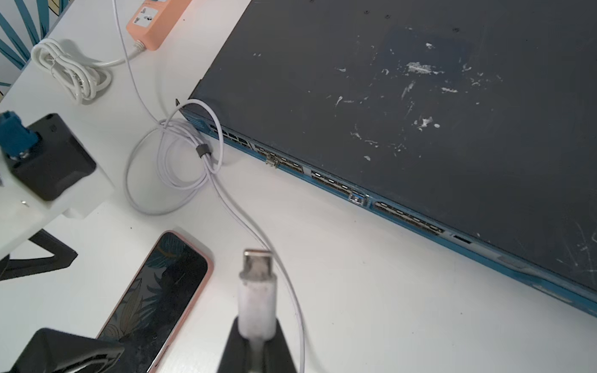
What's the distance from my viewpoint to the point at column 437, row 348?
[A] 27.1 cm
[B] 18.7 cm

A

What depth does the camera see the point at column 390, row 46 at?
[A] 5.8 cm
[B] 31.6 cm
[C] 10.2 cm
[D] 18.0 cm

B

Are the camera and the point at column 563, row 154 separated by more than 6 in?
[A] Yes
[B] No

A

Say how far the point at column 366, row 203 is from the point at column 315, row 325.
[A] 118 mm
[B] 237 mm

A

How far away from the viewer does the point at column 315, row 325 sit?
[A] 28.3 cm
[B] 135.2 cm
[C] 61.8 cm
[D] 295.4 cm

A

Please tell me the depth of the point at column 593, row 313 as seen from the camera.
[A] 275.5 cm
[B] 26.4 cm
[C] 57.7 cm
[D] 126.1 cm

B

